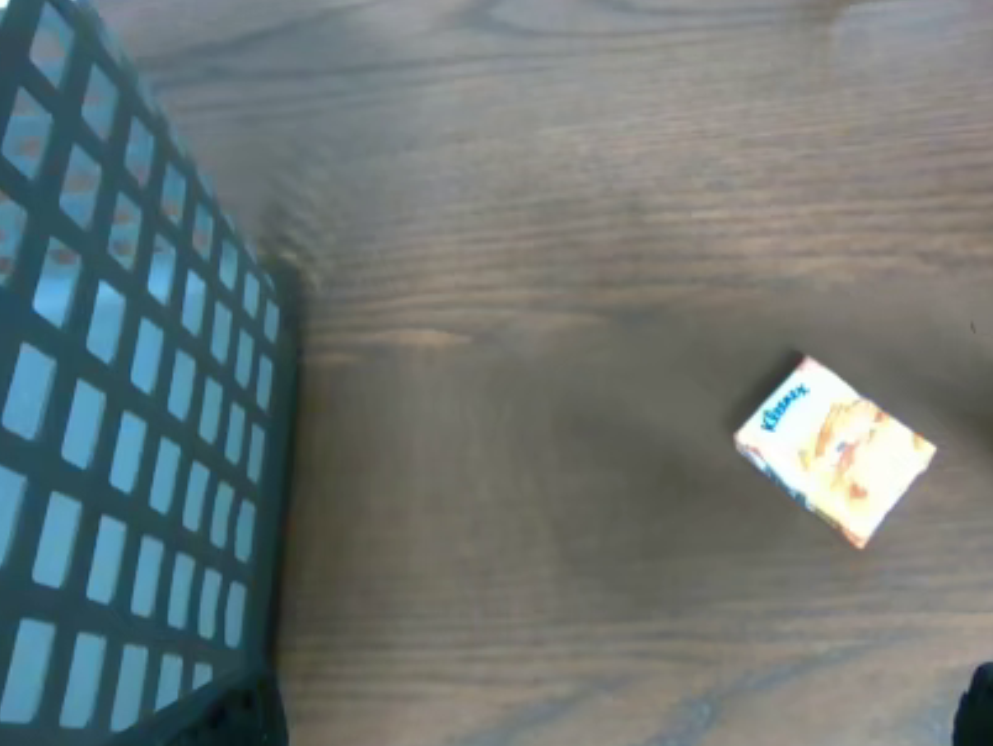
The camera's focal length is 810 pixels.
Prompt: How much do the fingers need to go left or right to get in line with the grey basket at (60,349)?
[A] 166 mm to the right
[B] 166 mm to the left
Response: B

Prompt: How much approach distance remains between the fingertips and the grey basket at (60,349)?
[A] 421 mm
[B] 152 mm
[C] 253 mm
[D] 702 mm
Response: B

